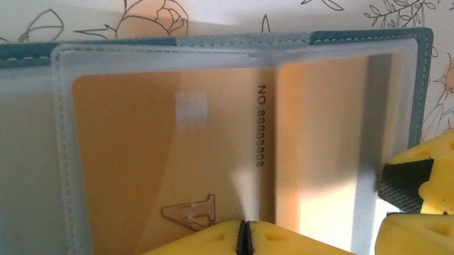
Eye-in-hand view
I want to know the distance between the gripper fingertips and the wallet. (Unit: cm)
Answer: 4.6 cm
